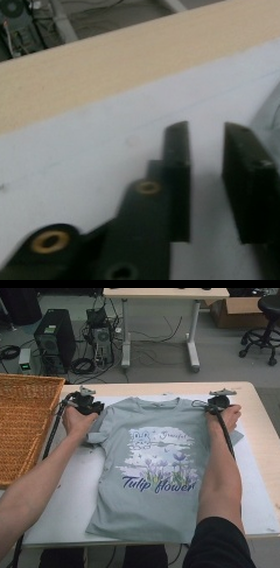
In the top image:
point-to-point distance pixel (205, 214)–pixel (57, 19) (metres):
1.552
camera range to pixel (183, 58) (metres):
0.178
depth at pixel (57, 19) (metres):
1.441
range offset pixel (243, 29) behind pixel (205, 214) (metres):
0.097
